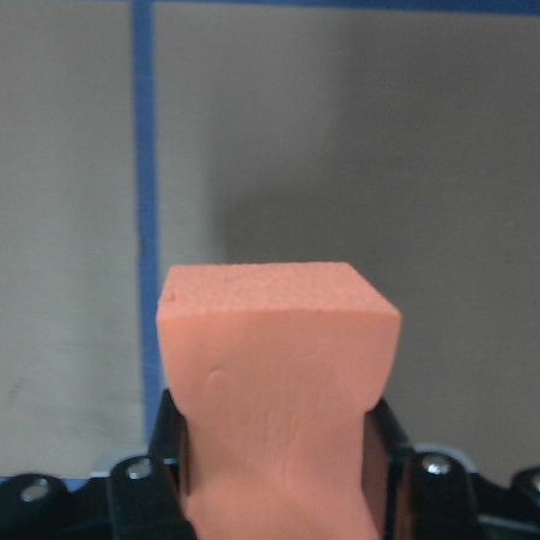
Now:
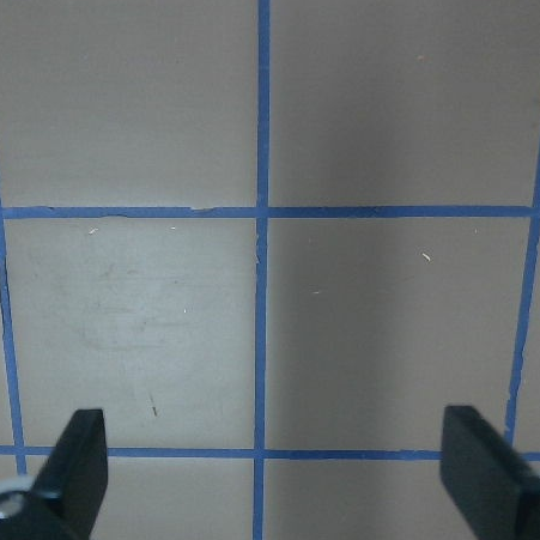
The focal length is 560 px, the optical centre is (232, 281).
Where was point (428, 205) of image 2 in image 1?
out of view
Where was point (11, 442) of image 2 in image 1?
out of view
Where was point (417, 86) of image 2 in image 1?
out of view
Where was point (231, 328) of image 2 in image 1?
out of view
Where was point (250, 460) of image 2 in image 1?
out of view
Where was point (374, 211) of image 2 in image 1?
out of view
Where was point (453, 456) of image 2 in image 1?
on the gripper
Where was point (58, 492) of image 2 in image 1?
on the gripper
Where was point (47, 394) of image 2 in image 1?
out of view
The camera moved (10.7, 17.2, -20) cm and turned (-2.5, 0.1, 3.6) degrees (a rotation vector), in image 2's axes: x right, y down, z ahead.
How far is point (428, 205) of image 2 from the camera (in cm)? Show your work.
Same point in image 1: out of view, so can't triangulate
Depth ≈ 49.1 cm
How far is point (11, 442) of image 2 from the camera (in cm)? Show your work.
Same point in image 1: out of view, so can't triangulate
Depth ≈ 56.0 cm
